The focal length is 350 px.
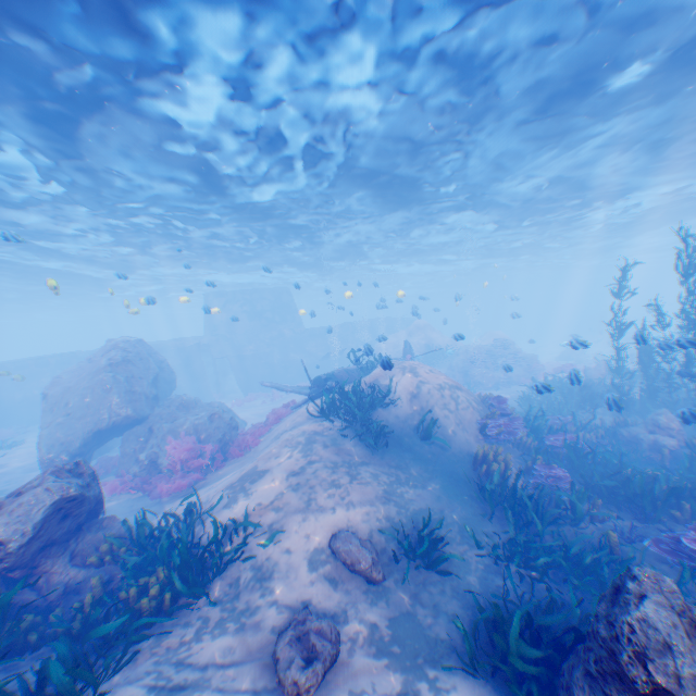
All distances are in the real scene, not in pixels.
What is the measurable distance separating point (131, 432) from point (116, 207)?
38.7 feet

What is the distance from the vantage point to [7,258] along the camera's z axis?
25.4 meters

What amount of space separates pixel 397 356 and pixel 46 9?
1151 inches

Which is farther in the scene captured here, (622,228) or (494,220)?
(622,228)

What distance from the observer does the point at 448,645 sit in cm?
555

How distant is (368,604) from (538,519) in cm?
474

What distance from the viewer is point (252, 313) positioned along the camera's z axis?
37.8m

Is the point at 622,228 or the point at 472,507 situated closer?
the point at 472,507

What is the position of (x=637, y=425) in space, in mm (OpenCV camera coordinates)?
(10644, 2856, 12781)

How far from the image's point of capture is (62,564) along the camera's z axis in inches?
273

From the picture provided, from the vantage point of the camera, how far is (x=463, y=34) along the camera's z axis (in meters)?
9.19

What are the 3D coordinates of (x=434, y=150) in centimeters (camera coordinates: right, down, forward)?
(376, -859, 1514)

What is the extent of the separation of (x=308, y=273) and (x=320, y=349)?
10190mm

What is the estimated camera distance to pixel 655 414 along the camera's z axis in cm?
1238

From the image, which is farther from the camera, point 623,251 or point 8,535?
point 623,251

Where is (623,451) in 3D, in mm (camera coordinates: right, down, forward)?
(8708, 3280, 10992)

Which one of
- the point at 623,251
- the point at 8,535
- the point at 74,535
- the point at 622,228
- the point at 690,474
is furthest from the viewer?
the point at 623,251

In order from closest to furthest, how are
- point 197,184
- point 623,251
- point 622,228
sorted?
point 197,184 → point 622,228 → point 623,251

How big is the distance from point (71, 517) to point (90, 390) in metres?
9.54

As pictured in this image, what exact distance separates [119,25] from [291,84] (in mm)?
4365

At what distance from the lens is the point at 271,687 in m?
4.69

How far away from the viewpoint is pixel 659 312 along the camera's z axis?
13.6 m

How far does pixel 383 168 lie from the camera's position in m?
16.3
